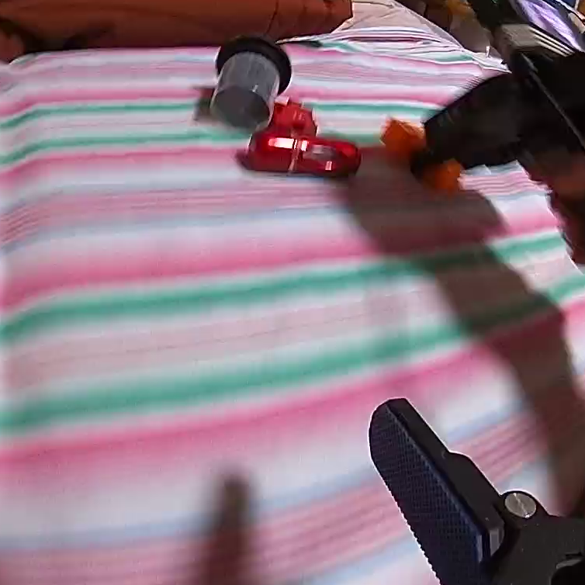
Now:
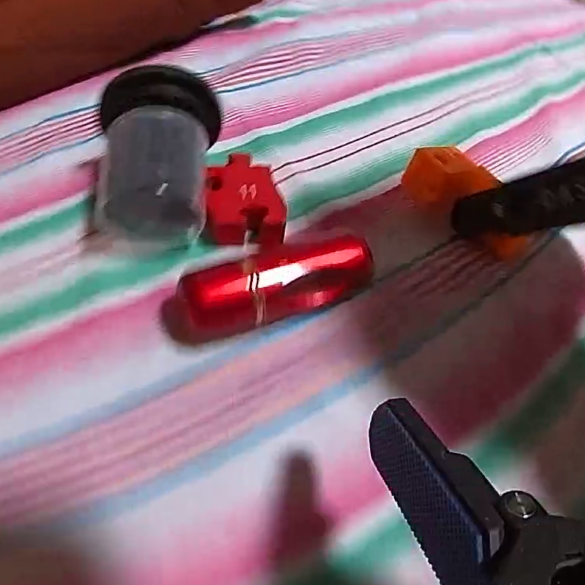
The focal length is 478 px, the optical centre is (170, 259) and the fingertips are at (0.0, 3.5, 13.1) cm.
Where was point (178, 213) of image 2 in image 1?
[256, 111]
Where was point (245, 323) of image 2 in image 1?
[284, 165]
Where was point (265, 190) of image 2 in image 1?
[306, 118]
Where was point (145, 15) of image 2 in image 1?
[250, 18]
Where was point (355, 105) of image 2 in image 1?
[374, 105]
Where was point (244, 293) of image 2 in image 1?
[288, 148]
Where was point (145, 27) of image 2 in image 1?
[248, 26]
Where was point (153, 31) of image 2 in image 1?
[253, 29]
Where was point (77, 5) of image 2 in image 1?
out of view
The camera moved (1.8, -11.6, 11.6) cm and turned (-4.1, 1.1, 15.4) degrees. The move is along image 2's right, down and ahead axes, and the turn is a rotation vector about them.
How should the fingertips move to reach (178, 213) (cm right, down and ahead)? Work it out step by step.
Same point in image 1: (256, 111)
Lens distortion: too large to triangulate
Depth ≈ 18.3 cm
Right of the camera = (x - centre x) * depth / focal length = (178 - 170) * 18.3 / 478 = 0.3 cm
Down from the camera = (y - centre y) * depth / focal length = (213 - 259) * 18.3 / 478 = -1.8 cm
From the fingertips = (right, down, depth) - fingertips = (0.3, -1.8, 18.3) - (0.0, 3.5, 13.1) = (0.3, -5.3, 5.2) cm
Between the fingers? no
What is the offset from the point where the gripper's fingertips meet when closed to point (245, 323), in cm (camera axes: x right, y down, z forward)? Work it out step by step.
Same point in image 1: (284, 165)
Lens distortion: small
Corrected for the turn = (284, 165) rotated by (4.1, -1.1, -15.4) degrees = (242, 103)
Shift in y = 103 - 323 = -220 px
Pixels from centre = 103 - 259 = -156 px
Depth = (focal length * move down - pixels from centre * move ahead) / shift = (478 * (-11.6) - (-156) * 11.6) / (-220) = (-5544.8 - (-1809.6)) / (-220) = -3735.2 / (-220) = 17.0 cm
Right of the camera = (x - centre x) * depth / focal length = (245 - 170) * 17.0 / 478 = 2.7 cm
Down from the camera = (y - centre y) * depth / focal length = (323 - 259) * 17.0 / 478 = 2.3 cm
From the fingertips = (right, down, depth) - fingertips = (2.7, 2.3, 17.0) - (0.0, 3.5, 13.1) = (2.7, -1.2, 3.9) cm
Between the fingers? no
